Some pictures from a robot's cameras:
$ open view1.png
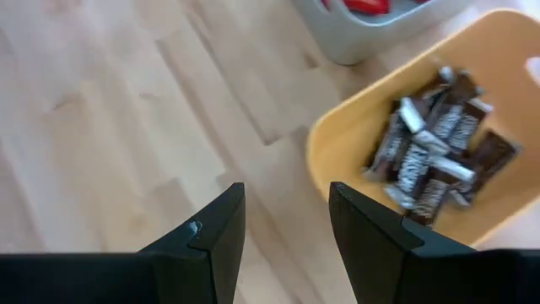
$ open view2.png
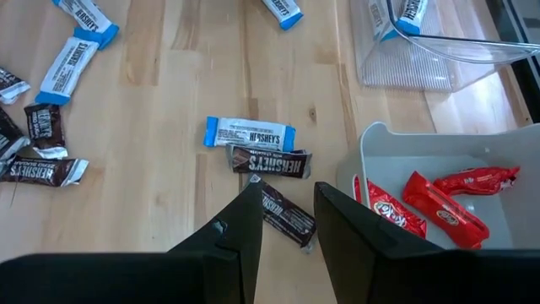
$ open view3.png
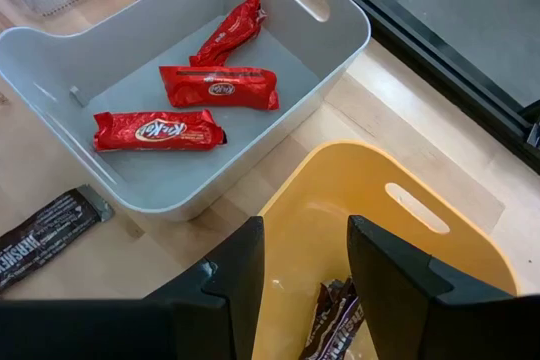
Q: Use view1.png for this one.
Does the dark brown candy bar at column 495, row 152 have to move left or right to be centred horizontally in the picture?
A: left
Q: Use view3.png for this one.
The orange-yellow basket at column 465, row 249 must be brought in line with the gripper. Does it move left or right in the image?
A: left
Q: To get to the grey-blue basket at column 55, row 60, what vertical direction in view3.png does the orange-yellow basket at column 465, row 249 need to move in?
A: up
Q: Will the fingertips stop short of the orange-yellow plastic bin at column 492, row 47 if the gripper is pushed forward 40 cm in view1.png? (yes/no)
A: no
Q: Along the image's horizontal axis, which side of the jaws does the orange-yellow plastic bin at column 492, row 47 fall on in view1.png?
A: right
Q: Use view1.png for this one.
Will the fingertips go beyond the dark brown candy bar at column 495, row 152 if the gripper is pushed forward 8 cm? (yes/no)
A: no
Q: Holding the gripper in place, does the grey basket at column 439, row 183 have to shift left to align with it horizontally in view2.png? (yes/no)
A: yes
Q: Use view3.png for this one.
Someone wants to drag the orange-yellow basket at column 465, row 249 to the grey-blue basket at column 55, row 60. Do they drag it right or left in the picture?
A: left
